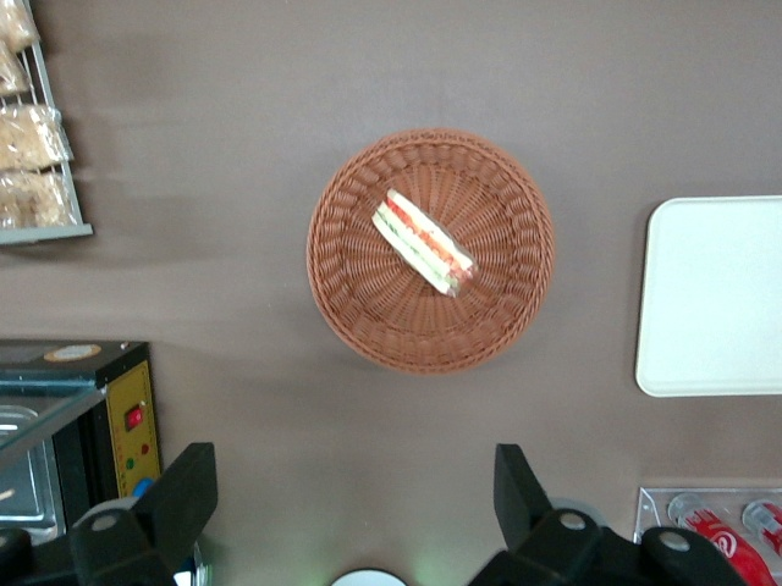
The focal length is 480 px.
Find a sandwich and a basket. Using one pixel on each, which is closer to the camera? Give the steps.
Sandwich: pixel (422, 239), depth ~ 52.5 cm
Basket: pixel (354, 313), depth ~ 61.3 cm
Comparison: 52.5 < 61.3
Closer to the camera: sandwich
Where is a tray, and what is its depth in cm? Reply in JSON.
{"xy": [709, 354], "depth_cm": 63.8}
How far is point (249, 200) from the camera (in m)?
0.61
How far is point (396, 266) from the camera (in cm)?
61.2
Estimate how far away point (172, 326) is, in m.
0.65
